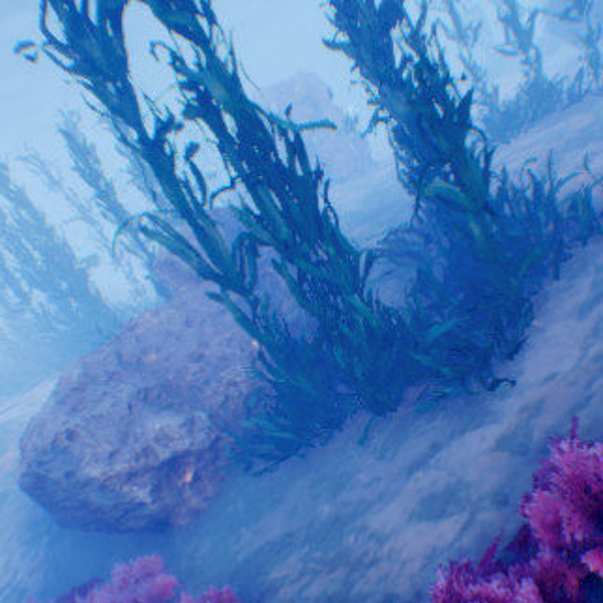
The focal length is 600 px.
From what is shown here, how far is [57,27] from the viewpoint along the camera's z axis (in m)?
33.7

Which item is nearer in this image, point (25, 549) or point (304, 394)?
point (304, 394)

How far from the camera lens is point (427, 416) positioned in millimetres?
6533

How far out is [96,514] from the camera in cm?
867

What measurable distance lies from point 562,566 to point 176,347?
7.87 m

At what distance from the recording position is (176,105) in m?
72.8

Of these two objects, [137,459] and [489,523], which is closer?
[489,523]

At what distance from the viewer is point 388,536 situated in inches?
203

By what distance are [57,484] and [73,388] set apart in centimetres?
155

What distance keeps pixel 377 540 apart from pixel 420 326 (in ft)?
11.0

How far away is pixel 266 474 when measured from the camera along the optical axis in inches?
310

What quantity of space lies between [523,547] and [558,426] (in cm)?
129

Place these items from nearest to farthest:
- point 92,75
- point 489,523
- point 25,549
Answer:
point 489,523 < point 92,75 < point 25,549

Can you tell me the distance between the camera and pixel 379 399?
7.00m

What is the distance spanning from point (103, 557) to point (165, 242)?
4856mm

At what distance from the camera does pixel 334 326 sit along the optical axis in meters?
6.91

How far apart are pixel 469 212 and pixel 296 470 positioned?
12.6 feet

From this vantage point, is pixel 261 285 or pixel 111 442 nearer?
pixel 111 442

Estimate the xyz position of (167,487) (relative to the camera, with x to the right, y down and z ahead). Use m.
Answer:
(-1.87, 2.68, 8.36)

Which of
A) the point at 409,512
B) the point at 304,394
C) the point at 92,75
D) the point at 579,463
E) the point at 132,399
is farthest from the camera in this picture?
the point at 132,399

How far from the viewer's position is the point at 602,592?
3037 mm

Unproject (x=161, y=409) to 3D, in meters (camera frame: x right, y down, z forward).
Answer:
(-2.02, 1.64, 8.87)

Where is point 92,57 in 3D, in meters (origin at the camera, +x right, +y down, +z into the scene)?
(-2.10, -2.43, 6.83)
